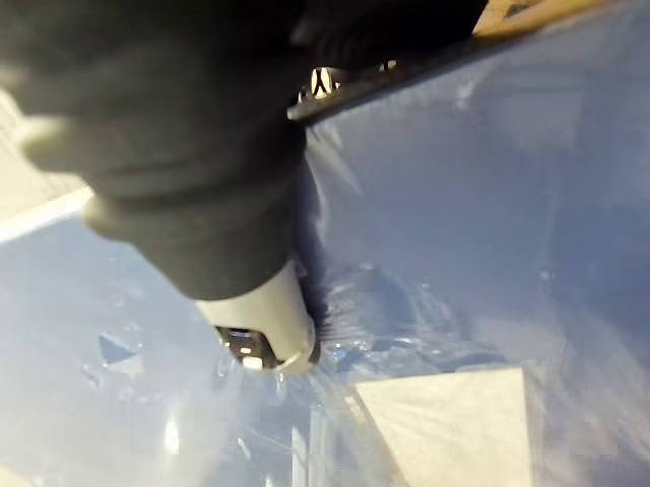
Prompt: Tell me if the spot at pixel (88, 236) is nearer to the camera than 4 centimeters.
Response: no

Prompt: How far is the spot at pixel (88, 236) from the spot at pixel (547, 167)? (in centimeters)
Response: The actual distance between the spot at pixel (88, 236) and the spot at pixel (547, 167) is close to 11.5 centimeters.

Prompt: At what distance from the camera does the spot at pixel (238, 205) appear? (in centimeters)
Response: From where the picture was taken, the spot at pixel (238, 205) is about 7.2 centimeters away.

